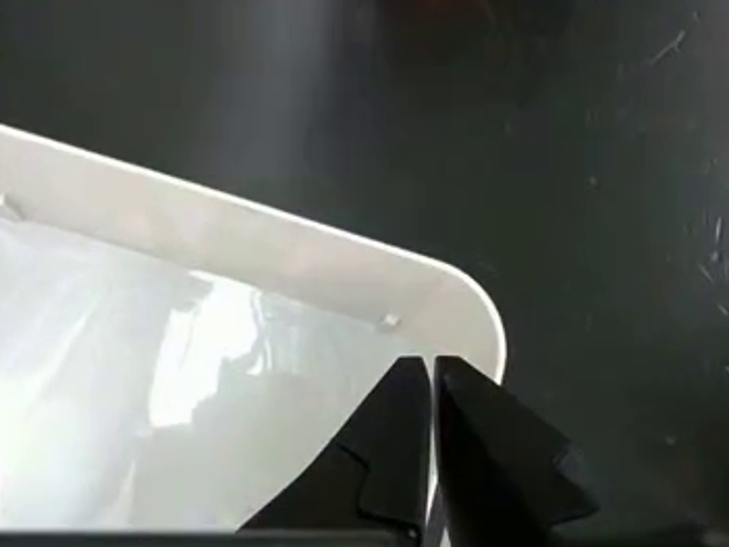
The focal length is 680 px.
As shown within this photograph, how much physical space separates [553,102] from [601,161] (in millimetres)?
34

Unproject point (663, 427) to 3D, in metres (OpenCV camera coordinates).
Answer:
(0.124, 0.064, 0.277)

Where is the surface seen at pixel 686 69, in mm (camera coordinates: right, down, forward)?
(153, -96, 317)

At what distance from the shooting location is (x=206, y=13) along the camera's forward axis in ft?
0.94

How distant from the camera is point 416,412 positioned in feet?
0.28

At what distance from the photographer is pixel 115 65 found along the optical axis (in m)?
0.28

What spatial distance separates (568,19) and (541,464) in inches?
11.43

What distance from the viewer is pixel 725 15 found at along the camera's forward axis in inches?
12.87

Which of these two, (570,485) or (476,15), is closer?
(570,485)

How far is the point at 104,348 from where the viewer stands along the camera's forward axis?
0.25m

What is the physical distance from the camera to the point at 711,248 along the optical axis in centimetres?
29.8

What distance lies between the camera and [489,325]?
0.19 m

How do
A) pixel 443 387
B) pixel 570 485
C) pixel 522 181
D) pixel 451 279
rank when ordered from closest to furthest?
pixel 570 485 → pixel 443 387 → pixel 451 279 → pixel 522 181

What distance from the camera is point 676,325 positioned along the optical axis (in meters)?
0.29

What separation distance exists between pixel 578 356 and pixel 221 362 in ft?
0.47

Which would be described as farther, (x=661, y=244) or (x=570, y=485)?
(x=661, y=244)

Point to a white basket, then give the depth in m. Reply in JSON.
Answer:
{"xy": [138, 387], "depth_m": 0.250}

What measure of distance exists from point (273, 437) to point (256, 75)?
0.483ft
